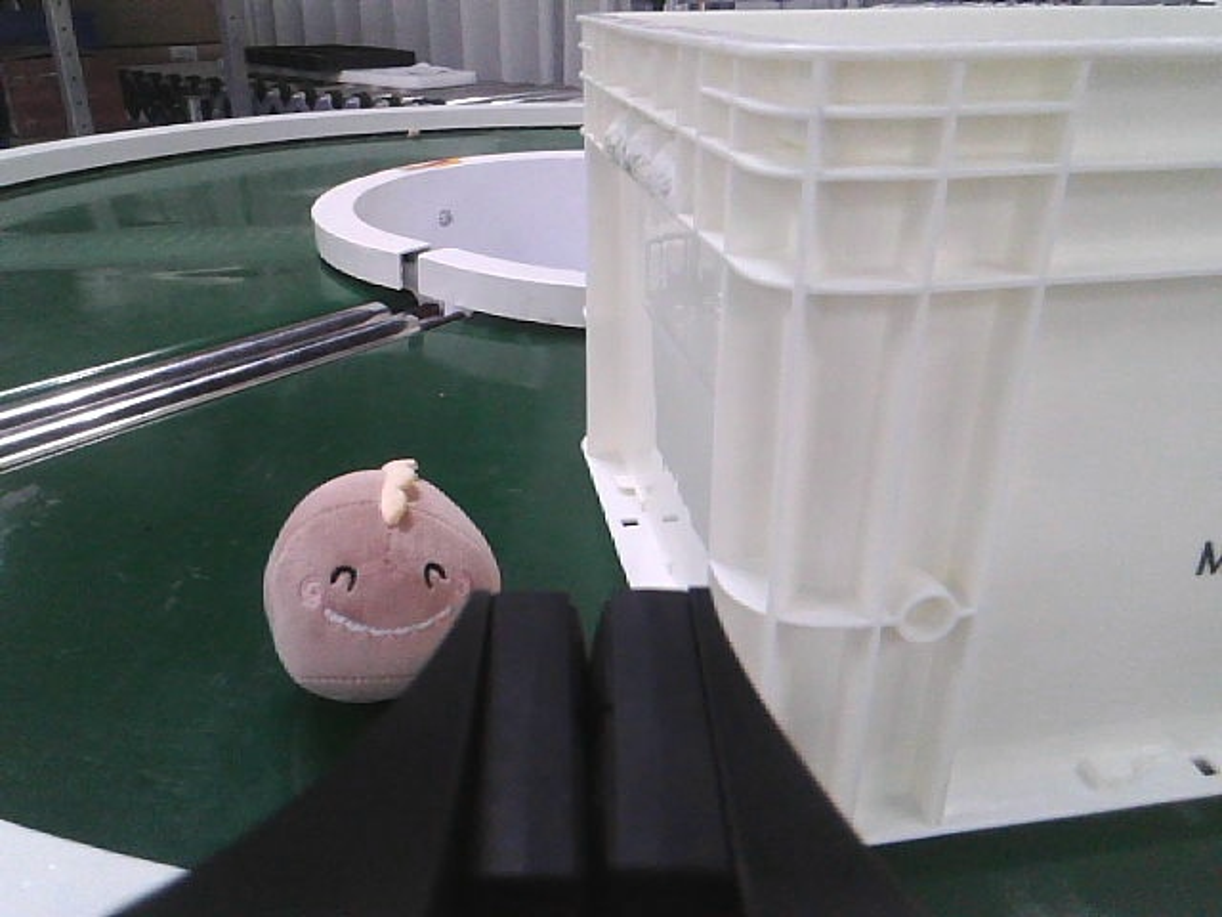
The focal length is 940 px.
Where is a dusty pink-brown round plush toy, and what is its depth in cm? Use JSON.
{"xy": [379, 591], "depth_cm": 30.6}
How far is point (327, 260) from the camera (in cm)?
87.3
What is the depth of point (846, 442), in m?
0.22
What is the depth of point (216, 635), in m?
0.38
